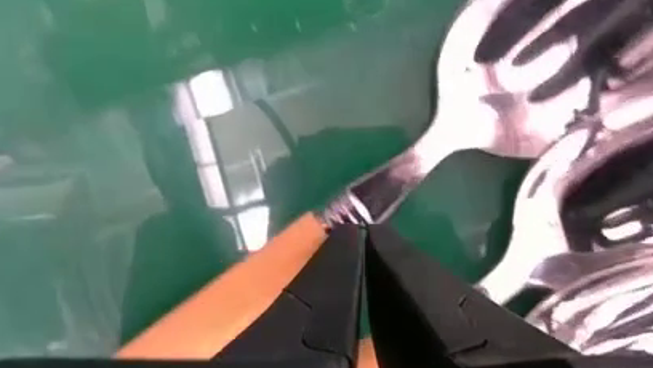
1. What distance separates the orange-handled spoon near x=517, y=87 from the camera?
115 mm
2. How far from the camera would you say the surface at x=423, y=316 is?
70 mm
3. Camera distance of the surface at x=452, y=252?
121 mm
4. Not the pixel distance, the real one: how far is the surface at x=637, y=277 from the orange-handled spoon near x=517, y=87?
48 mm
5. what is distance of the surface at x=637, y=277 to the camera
111 mm
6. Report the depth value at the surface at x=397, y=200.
118 mm
